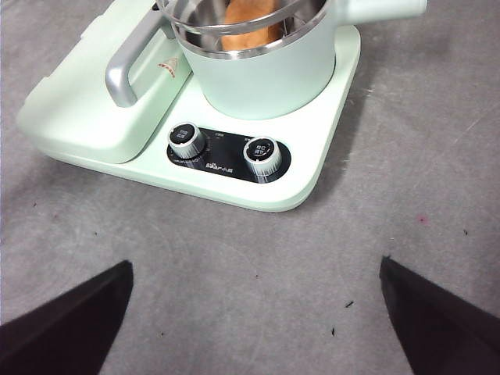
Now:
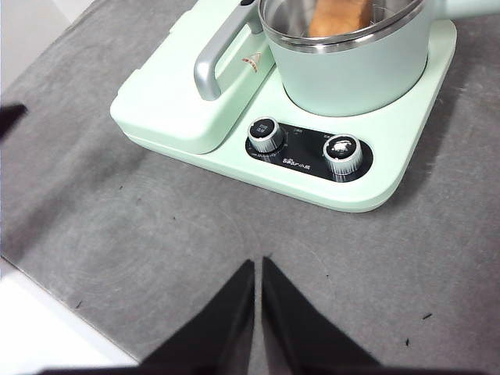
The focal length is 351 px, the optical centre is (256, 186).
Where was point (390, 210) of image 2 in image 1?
[311, 207]
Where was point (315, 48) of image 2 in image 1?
[228, 54]
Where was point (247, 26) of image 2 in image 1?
[161, 31]
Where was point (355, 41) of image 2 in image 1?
[266, 46]
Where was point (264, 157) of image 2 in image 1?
[187, 163]
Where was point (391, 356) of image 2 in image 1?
[319, 347]
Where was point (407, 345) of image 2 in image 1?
[333, 334]
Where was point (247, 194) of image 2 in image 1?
[173, 201]
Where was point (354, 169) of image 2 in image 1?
[274, 170]
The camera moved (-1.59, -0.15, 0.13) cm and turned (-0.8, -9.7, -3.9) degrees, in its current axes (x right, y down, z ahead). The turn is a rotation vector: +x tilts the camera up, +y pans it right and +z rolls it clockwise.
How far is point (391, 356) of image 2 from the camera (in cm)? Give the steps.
In image 1: (319, 347)
Lens distortion: small
Corrected for the turn = (319, 347) rotated by (0.8, 9.7, 3.9) degrees = (371, 354)
Disparity in x = 371 − 391 = -20 px
Pixels from centre = 371 − 256 = 115 px
Depth = (focal length × move right − pixels from centre × move ahead) ÷ disparity = (351 × (-1.59) − 115 × 0.13) ÷ (-20) = (-558.09 − 14.95) ÷ (-20) = -573.04 ÷ (-20) = 28.7 cm
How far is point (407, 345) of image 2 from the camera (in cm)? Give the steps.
In image 1: (333, 334)
Lens distortion: small
Corrected for the turn = (333, 334) rotated by (0.8, 9.7, 3.9) degrees = (387, 343)
Disparity in x = 387 − 407 = -20 px
Pixels from centre = 387 − 256 = 131 px
Depth = (focal length × move right − pixels from centre × move ahead) ÷ disparity = (351 × (-1.59) − 131 × 0.13) ÷ (-20) = (-558.09 − 17.03) ÷ (-20) = -575.12 ÷ (-20) = 28.8 cm
